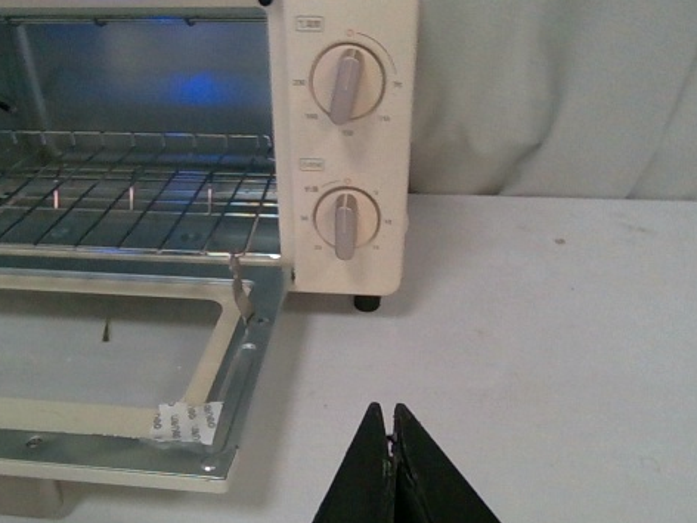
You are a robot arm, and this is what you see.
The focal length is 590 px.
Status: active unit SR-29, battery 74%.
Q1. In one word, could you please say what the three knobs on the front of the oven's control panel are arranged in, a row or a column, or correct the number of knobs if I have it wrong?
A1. Two

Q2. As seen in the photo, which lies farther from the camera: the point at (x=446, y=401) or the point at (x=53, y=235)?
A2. My answer is the point at (x=53, y=235).

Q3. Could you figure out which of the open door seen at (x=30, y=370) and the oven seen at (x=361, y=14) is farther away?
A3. The farther one is the open door.

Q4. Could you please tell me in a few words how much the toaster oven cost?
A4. Sorry, the photo can't show that.

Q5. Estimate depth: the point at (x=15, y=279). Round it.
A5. Somewhere near 35cm.

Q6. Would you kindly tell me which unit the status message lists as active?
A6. The active unit is SR-29.

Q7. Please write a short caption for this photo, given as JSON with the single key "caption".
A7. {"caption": "A cream toaster oven with its door open on a white surface, seen from above a dark gripper"}

